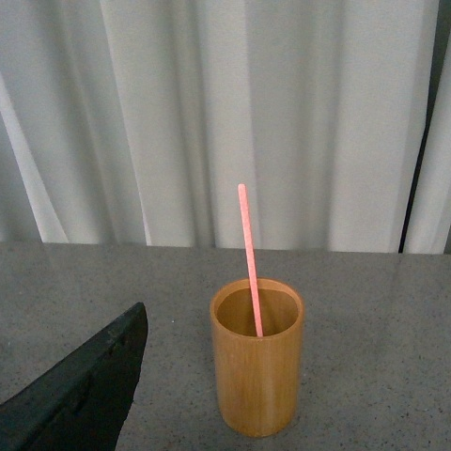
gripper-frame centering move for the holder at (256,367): 0.015 m to the left, then 0.180 m down.
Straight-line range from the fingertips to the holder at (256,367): 0.223 m.
